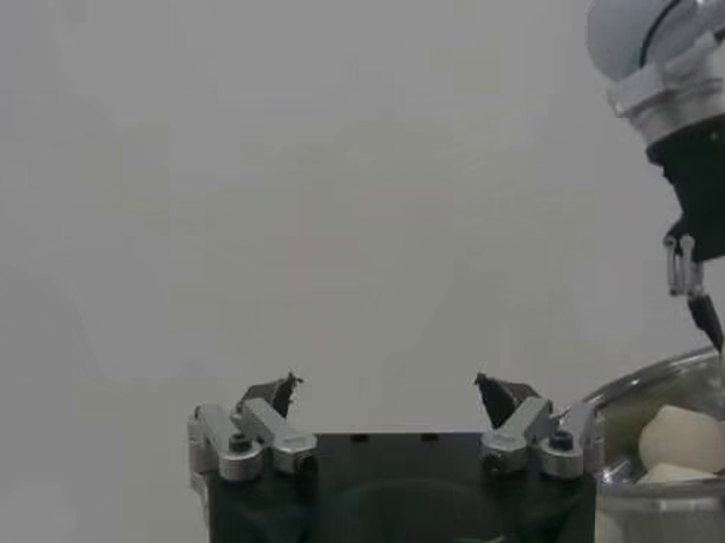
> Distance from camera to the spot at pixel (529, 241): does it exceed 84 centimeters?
no
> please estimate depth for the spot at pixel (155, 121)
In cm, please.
58.5 centimeters
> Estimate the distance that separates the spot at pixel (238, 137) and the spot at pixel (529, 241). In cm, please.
39.4 centimeters
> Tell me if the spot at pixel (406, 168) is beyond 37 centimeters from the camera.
yes
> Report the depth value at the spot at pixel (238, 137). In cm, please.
59.9 centimeters
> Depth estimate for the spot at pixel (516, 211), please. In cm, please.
64.0 centimeters
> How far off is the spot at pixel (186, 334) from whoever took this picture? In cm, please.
57.7 centimeters
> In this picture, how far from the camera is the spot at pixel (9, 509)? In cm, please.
54.0 centimeters
